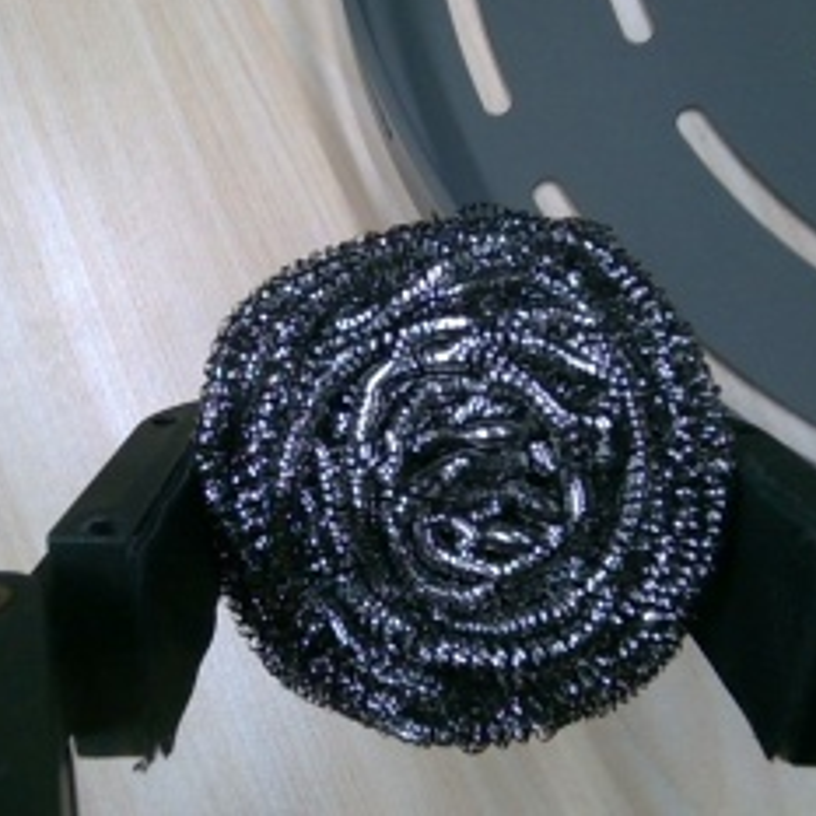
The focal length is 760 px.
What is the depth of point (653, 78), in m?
0.19
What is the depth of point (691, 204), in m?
0.19
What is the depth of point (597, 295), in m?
0.07
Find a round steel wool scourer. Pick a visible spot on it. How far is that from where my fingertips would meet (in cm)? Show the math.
Where the fingertips would meet: pixel (426, 439), depth ≈ 11.2 cm
Round steel wool scourer: pixel (467, 443), depth ≈ 6.4 cm
Ahead = object depth − fingertip depth = 6.4 − 11.2 = -4.8 cm
Right of the fingertips ≈ 0.0 cm
Down from the fingertips ≈ -0.3 cm
Straight-line distance = √(ahead² + right² + down²) = √((-4.8)² + 0.0² + (-0.3)²) = 4.8 cm
